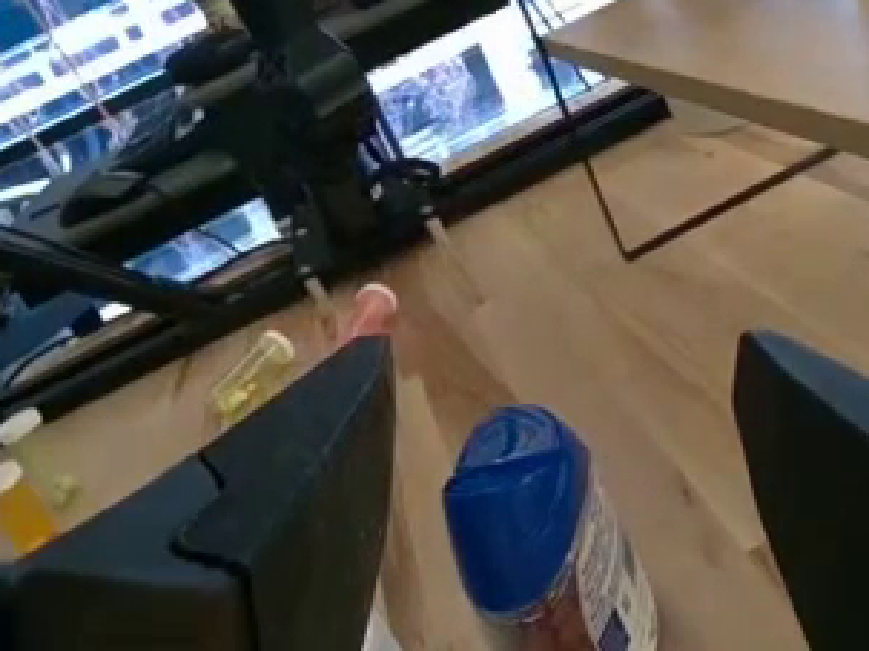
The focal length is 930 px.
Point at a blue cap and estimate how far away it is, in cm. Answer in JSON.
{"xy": [514, 494], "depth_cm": 25.9}
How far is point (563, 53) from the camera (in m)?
0.483
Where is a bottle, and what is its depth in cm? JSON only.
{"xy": [552, 577], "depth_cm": 25.9}
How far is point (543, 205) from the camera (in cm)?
70.4
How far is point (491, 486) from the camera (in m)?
0.262
